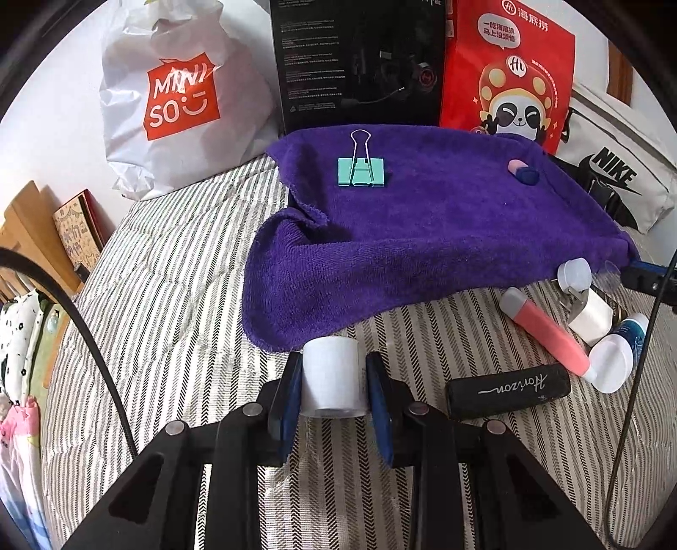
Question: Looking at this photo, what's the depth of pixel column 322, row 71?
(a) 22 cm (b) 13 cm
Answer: a

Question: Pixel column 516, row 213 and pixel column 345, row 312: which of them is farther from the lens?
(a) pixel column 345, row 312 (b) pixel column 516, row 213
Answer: b

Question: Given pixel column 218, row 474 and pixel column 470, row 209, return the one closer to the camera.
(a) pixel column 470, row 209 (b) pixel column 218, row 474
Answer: b

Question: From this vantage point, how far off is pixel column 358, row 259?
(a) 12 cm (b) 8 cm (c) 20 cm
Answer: a

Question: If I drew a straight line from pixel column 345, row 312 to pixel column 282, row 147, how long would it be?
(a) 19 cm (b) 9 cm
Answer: a

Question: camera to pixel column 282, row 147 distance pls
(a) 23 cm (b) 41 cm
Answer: a

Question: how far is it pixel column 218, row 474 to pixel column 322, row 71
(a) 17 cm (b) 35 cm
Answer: b

